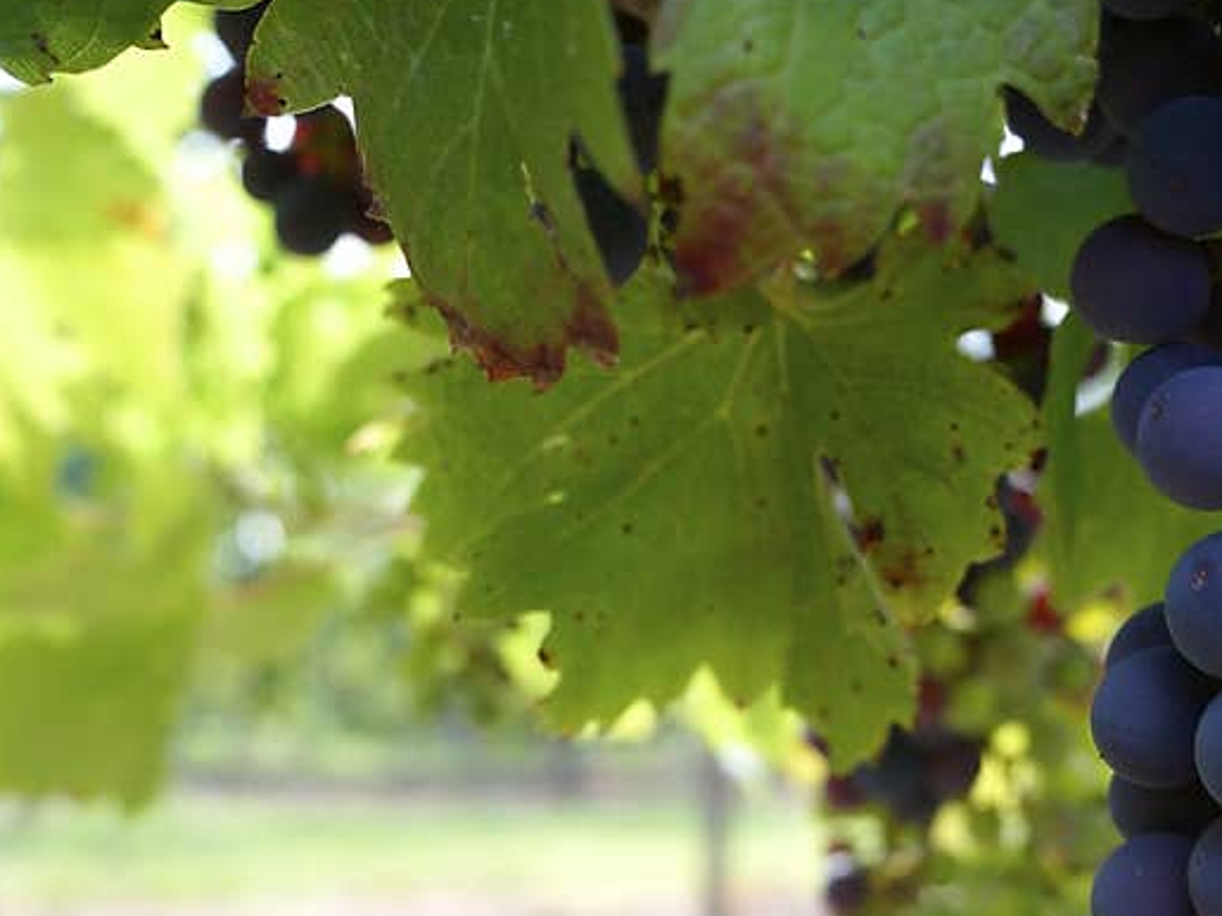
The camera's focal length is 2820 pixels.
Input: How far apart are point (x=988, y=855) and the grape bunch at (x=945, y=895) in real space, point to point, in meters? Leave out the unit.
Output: 0.010
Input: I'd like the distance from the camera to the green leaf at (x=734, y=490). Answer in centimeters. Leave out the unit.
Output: 33.1
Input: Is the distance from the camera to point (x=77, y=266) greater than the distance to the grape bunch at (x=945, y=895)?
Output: yes
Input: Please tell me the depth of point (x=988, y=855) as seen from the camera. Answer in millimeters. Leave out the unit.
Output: 487
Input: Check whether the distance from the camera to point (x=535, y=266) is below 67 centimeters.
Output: yes
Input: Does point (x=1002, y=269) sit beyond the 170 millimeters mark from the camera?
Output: yes
